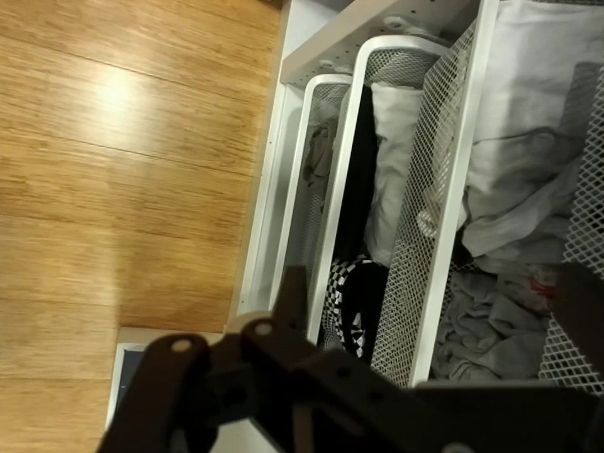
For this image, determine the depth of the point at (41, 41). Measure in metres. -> 0.778
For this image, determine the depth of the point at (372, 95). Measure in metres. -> 0.472
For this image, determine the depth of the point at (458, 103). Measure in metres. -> 0.329
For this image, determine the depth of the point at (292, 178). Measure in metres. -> 0.685
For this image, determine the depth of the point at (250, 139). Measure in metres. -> 0.900
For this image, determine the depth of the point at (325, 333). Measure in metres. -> 0.566
